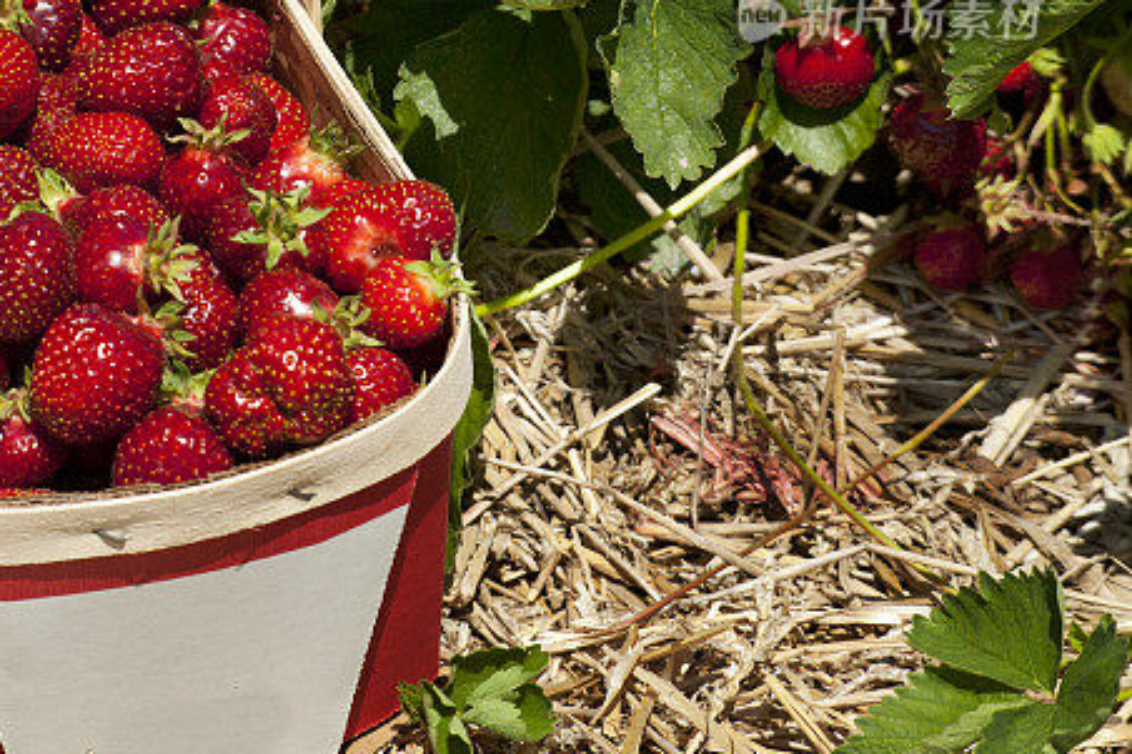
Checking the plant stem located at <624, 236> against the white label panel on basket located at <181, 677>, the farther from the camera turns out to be the plant stem.
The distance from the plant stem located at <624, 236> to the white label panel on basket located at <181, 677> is 0.18 m.
